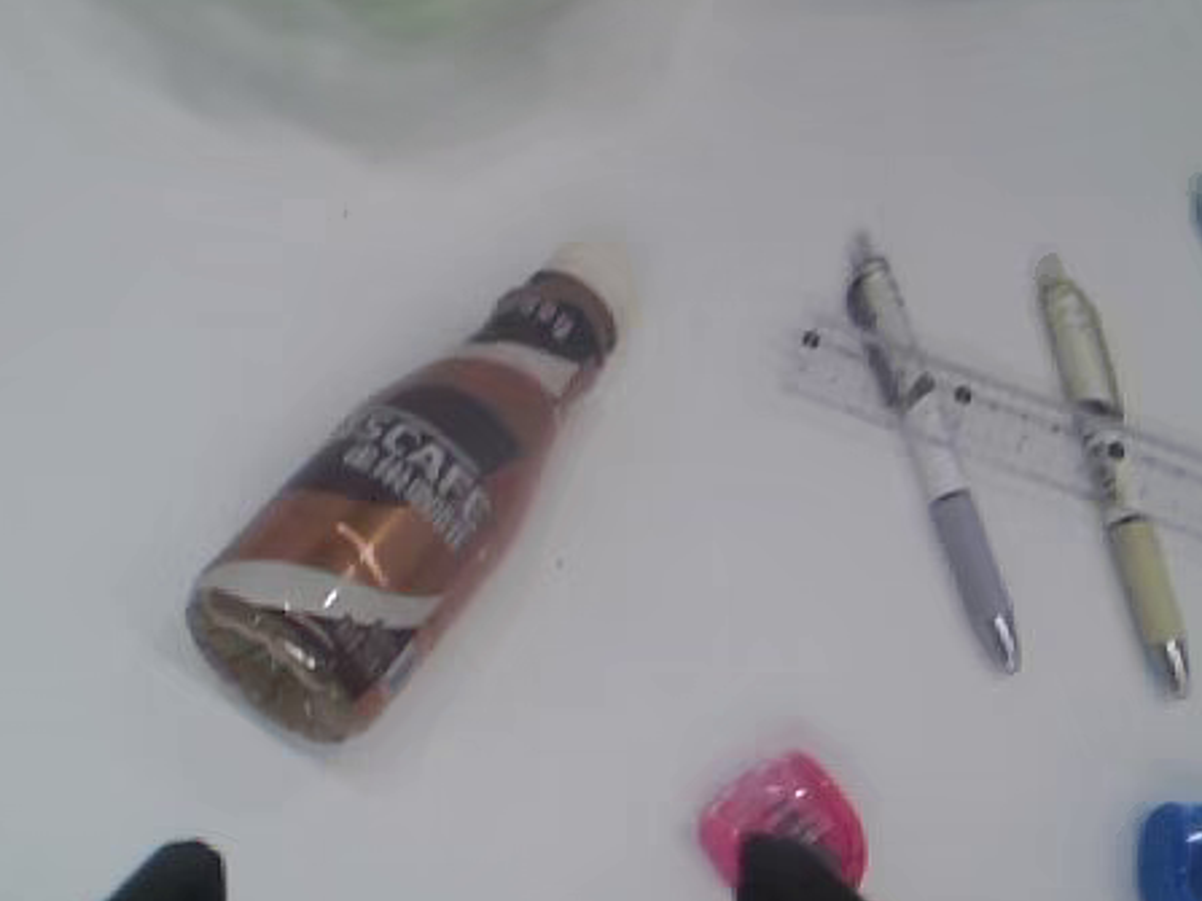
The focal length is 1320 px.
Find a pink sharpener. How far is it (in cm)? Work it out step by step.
Position in the image: (786, 797)
Endpoints: (700, 818), (859, 818)
Span in the image = 859 - 700 = 159 px
Real span ≈ 4.2 cm
Depth = focal length * real span / span in the image = 1320 * 4.2 / 159 = 34.9 cm
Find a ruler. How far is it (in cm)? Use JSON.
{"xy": [1007, 426], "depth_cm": 41.2}
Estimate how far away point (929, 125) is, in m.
0.459
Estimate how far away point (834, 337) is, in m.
0.425
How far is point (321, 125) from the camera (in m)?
0.432
